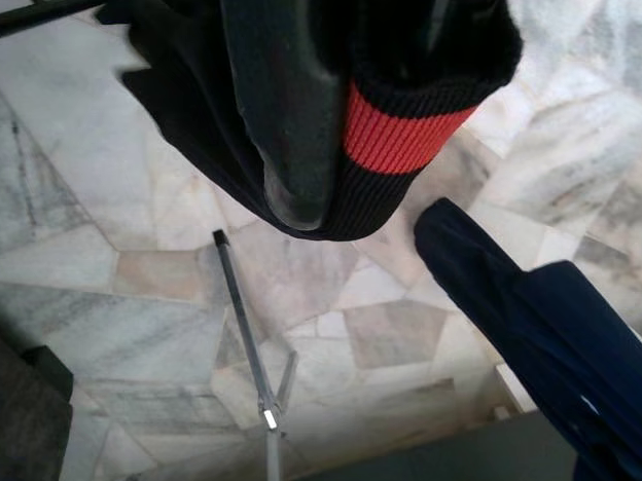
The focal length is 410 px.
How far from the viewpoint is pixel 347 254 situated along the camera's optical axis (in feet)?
3.11

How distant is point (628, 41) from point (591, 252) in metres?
0.52

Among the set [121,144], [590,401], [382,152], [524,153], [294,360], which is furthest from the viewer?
[294,360]

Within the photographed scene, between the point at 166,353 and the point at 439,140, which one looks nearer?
the point at 439,140

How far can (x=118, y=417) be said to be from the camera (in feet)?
3.62

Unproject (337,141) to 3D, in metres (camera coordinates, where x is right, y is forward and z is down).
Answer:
(0.003, 0.065, -0.016)

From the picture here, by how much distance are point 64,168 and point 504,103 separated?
0.83 m

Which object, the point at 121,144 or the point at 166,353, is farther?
the point at 166,353

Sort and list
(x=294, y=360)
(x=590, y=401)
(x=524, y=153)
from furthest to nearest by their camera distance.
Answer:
(x=294, y=360)
(x=524, y=153)
(x=590, y=401)

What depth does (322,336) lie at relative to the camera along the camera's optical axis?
1.07 m

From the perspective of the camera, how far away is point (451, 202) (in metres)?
0.86

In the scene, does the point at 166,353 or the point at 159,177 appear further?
the point at 166,353

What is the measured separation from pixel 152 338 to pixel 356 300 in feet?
1.63

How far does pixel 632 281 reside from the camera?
3.859ft

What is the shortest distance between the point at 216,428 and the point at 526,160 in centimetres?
107.6

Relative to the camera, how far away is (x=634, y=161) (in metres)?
0.95

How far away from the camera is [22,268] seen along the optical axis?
2.742ft

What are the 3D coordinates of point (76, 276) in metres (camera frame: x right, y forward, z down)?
(-0.510, 0.864, 0.076)

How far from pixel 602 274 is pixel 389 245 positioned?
2.144ft

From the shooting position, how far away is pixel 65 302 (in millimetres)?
890

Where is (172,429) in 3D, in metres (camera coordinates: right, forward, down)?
(-0.422, 1.166, 0.536)

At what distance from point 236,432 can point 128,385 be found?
356mm

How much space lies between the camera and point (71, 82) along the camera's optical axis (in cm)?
67.3
